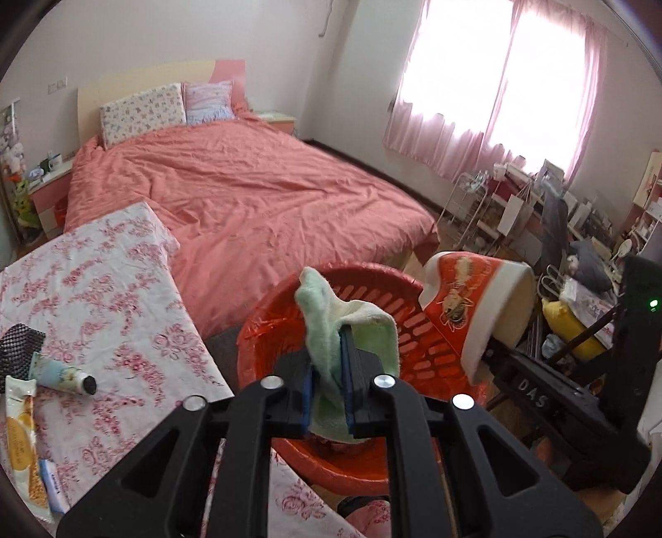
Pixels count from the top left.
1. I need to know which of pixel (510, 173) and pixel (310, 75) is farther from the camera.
pixel (310, 75)
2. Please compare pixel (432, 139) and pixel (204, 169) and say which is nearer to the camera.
pixel (204, 169)
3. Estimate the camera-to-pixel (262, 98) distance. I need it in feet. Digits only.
7.0
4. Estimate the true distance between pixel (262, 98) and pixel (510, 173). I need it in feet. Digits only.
7.7
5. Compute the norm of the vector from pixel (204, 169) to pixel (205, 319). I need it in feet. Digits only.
2.8
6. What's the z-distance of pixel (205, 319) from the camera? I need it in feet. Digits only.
1.6
